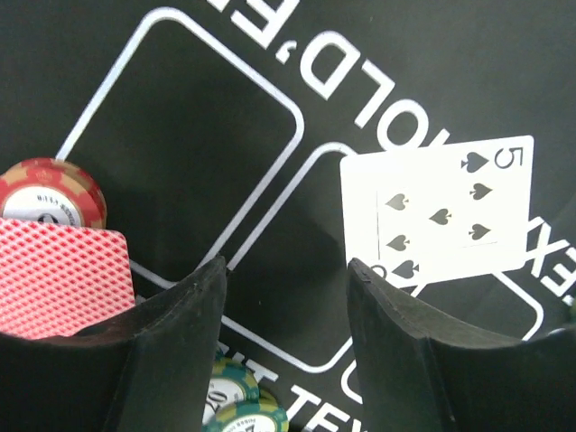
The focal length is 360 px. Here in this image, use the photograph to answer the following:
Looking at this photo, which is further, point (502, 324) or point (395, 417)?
point (502, 324)

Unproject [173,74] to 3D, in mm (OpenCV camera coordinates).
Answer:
(-43, -53, 133)

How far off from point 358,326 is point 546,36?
0.463ft

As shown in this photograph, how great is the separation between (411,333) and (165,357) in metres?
0.05

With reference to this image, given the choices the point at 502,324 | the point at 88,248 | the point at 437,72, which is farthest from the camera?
the point at 502,324

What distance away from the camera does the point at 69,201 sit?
0.402ft

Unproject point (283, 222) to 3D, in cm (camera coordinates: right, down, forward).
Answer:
(-0.2, 0.3, 15.1)

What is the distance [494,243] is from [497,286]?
2.3 cm

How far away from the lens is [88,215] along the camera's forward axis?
127 millimetres

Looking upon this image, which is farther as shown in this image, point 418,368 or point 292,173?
point 292,173

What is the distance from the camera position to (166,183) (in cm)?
14.2

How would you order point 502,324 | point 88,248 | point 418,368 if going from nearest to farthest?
1. point 418,368
2. point 88,248
3. point 502,324

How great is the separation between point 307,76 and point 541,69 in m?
0.10

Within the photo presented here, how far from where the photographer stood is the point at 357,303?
4.88 inches

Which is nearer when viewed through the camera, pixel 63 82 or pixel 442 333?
pixel 442 333

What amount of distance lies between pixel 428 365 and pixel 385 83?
0.372ft

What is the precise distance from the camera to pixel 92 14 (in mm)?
125

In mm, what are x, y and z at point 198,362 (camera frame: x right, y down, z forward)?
(-27, 44, 106)

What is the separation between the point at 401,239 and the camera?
160mm

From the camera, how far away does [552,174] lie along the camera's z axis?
0.527 ft

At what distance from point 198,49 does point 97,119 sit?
47 millimetres

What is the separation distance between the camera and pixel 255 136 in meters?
0.14

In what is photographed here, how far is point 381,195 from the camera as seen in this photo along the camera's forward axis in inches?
6.04
